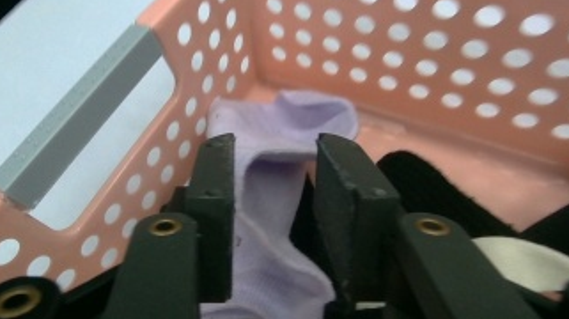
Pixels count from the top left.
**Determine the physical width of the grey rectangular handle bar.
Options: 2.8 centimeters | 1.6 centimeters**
1.6 centimeters

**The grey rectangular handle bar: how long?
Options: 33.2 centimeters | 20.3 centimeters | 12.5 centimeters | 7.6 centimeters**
7.6 centimeters

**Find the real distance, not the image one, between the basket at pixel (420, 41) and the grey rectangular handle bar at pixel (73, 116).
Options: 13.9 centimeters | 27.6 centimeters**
13.9 centimeters

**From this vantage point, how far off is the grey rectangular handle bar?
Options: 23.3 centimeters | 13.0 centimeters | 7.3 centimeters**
13.0 centimeters

